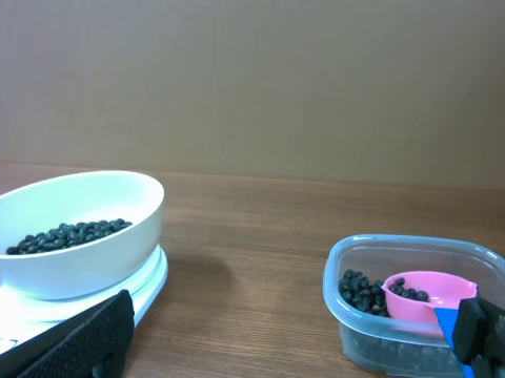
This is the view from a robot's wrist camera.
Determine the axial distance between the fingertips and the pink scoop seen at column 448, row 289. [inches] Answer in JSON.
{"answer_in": 6.8}
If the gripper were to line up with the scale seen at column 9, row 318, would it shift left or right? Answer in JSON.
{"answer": "left"}
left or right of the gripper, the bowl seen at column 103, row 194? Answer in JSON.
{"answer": "left"}
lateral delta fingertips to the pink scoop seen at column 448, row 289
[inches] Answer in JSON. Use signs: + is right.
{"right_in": 5.3}
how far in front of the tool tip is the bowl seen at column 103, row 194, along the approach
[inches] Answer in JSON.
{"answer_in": 11.2}
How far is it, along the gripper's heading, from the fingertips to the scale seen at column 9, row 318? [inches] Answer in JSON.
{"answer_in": 5.9}
